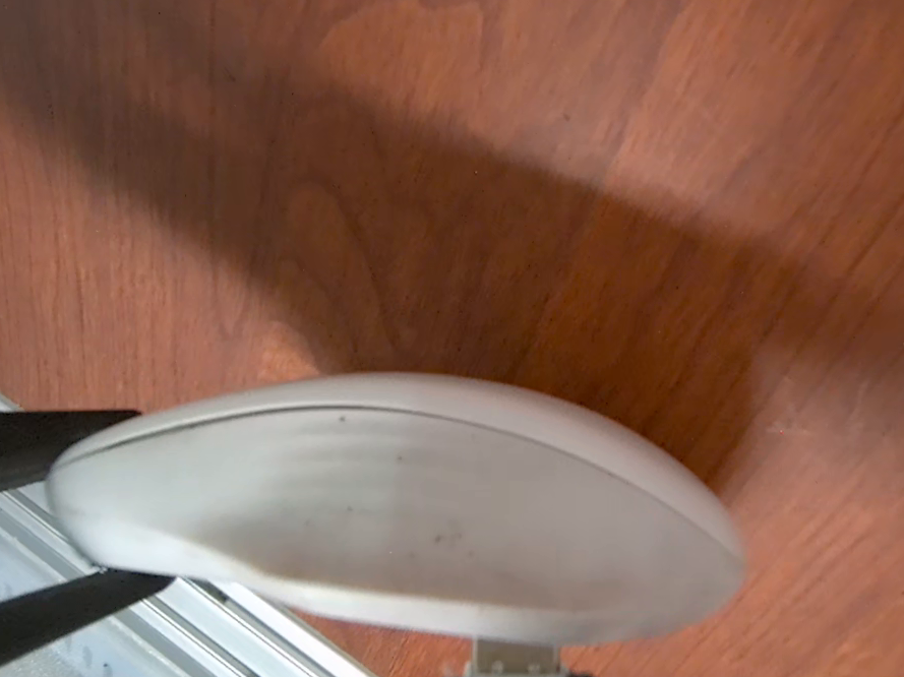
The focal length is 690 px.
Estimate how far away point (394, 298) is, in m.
0.14
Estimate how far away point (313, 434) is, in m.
0.09
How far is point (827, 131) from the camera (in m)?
0.10
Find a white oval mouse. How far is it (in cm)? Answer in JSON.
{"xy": [450, 505], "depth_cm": 9.0}
